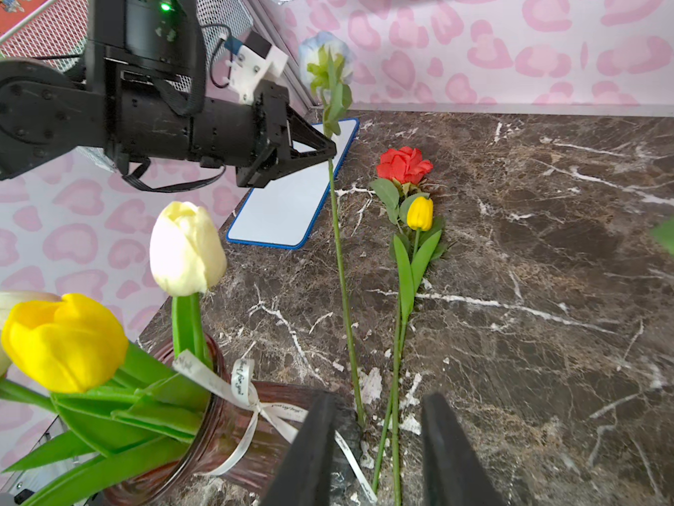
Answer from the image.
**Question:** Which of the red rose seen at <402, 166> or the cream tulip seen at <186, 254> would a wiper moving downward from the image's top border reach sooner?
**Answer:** The red rose.

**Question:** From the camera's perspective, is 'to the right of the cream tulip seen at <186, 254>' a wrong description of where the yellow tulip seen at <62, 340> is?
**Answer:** Yes.

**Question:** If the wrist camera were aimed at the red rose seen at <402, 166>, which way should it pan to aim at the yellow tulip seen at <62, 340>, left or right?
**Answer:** Left.

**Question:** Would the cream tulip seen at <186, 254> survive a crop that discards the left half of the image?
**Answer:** No.

